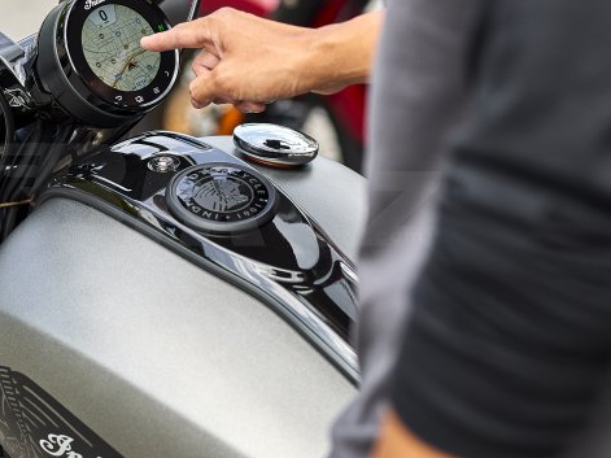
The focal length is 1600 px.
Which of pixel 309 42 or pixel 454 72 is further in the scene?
pixel 309 42

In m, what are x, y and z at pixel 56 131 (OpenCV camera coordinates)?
(-0.26, -0.10, 1.66)

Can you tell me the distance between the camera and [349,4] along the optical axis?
4.03m

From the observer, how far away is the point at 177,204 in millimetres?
1574

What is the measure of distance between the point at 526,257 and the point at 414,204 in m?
0.16

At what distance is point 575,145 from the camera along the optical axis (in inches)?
33.0

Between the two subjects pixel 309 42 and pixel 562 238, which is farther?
pixel 309 42

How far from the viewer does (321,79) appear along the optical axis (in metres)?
1.63

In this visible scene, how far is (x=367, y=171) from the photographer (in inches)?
40.2

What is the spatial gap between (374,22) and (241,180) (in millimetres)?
208

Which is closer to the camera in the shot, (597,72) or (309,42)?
(597,72)

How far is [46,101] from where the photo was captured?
5.27 ft

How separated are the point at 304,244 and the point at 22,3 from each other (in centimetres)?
398

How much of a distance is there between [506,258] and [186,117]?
129 inches

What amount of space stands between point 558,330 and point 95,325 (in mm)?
725

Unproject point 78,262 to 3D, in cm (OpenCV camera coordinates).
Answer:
(-22, 3, 155)

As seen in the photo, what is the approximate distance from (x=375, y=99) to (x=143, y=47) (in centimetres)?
62

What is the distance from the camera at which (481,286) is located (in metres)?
0.88

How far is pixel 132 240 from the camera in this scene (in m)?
1.56

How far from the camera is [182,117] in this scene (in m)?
4.09

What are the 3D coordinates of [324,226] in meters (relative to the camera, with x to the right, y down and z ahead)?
(0.02, 0.00, 1.64)
